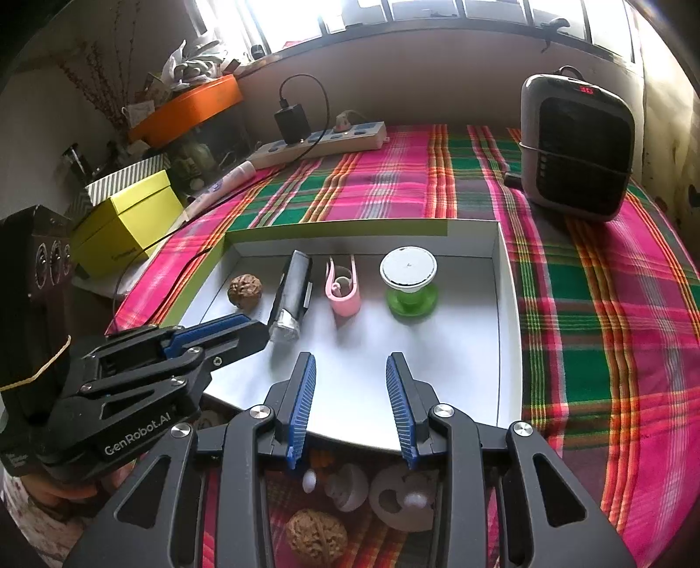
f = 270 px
Q: Has the spot at pixel (275, 218) got more than 0.5 metres of space between it and the camera?
A: no
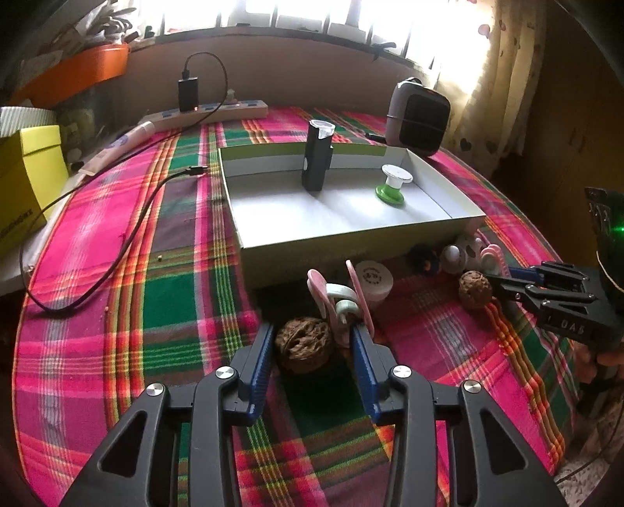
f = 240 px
Q: Has the spot at pixel (305, 220) got more than 0.5 metres of space between it and the camera?
A: no
